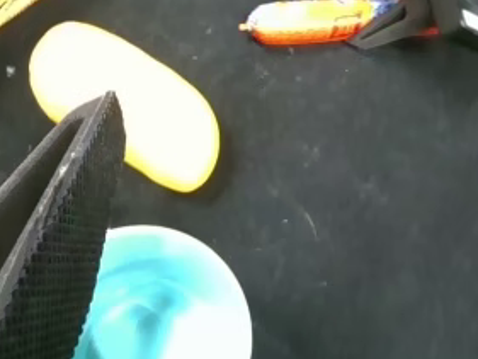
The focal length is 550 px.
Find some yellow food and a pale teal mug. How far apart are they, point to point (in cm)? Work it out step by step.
Yellow food: at (85, 63), depth ≈ 29.2 cm
Pale teal mug: at (162, 354), depth ≈ 26.8 cm
Difference in the image plane ≈ 15.2 cm
Depth difference = 29.2 - 26.8 = 2.4 cm
Total distance = √(difference in the image plane² + depth difference²) = √(15.2² + 2.4²) = 15.4 cm
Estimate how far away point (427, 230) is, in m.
0.336
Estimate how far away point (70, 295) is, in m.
0.089
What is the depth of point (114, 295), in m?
0.270
